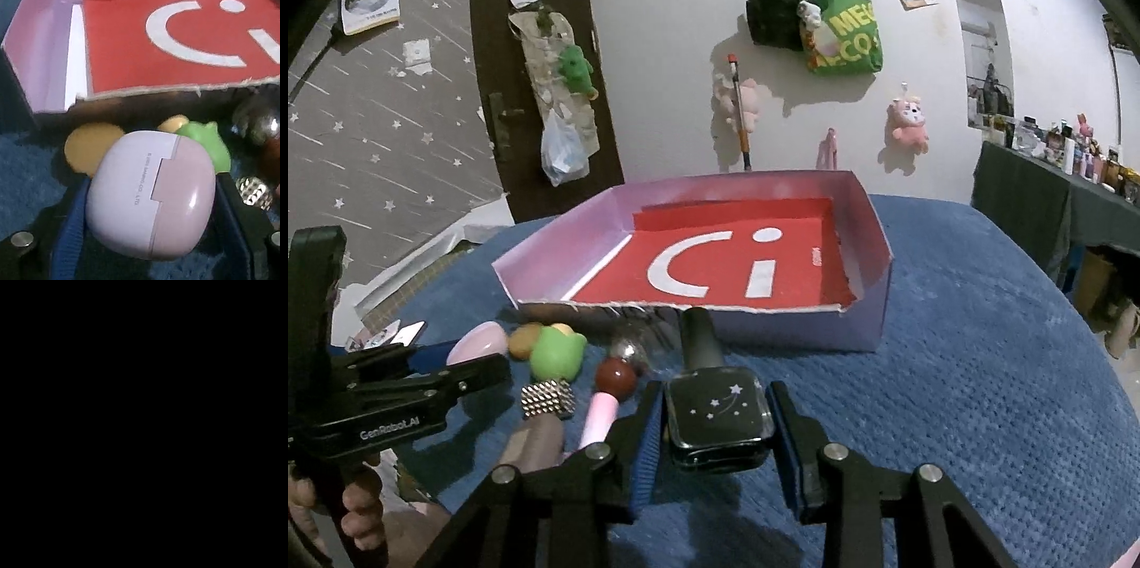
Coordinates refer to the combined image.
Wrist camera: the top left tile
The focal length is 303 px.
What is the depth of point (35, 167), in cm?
17.6
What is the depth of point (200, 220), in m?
0.098
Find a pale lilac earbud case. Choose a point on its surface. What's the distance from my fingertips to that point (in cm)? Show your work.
Where the fingertips would meet: at (149, 182), depth ≈ 13.1 cm
Pale lilac earbud case: at (151, 195), depth ≈ 9.8 cm
Ahead = object depth - fingertip depth = 9.8 - 13.1 = -3.3 cm
Right of the fingertips ≈ 0.1 cm
Down from the fingertips ≈ -0.4 cm
Total distance = sqrt(ahead^2 + right^2 + down^2) = sqrt((-3.3)^2 + 0.1^2 + (-0.4)^2) = 3.3 cm
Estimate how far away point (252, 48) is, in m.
0.288
